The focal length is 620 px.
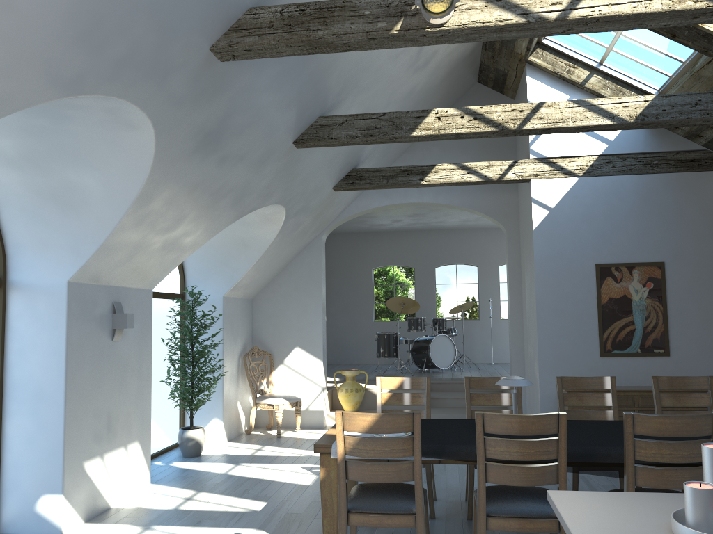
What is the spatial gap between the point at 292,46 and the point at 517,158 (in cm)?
542

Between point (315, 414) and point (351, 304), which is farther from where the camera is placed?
point (351, 304)

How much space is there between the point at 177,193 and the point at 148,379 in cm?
197

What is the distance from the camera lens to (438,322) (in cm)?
1159

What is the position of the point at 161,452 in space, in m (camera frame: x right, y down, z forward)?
(-2.21, 2.11, 7.02)

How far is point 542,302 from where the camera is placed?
7044mm

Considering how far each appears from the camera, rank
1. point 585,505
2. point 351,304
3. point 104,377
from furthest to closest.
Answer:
point 351,304, point 104,377, point 585,505

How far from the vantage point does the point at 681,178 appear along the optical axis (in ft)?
22.7

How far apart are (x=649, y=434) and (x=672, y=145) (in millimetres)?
4936

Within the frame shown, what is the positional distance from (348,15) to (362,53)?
1725mm

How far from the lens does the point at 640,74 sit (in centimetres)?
679

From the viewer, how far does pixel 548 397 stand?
695cm

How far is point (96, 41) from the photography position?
2.95 meters

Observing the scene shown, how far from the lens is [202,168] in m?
4.71

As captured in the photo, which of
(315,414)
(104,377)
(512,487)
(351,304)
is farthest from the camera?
(351,304)

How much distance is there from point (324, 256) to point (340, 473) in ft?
18.8

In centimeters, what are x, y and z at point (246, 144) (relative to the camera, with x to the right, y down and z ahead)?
(-88, -98, 493)

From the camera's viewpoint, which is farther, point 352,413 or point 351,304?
point 351,304

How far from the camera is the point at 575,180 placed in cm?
710

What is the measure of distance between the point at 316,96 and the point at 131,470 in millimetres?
3596

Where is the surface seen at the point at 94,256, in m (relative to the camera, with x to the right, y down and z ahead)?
(-1.93, -0.07, 4.54)

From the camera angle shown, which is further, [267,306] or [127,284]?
[267,306]

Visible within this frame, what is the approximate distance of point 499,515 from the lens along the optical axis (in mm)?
3287
